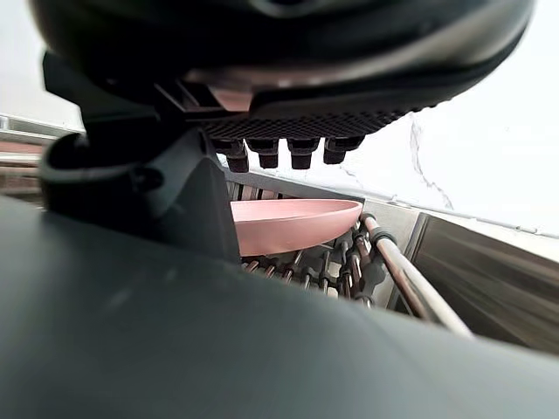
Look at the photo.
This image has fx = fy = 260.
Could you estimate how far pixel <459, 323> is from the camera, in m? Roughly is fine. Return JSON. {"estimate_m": 0.10}
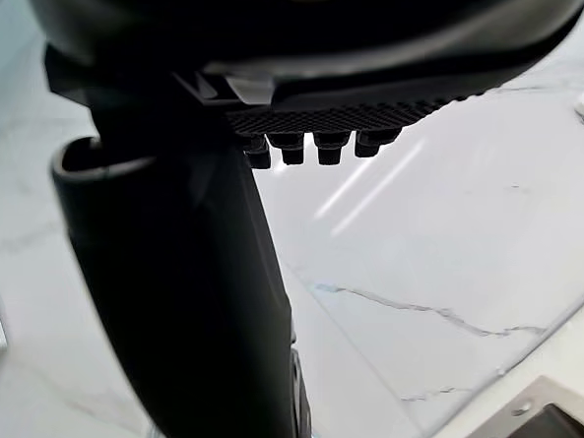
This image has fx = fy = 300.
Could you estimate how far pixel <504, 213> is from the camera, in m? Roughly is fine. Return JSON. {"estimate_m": 0.50}
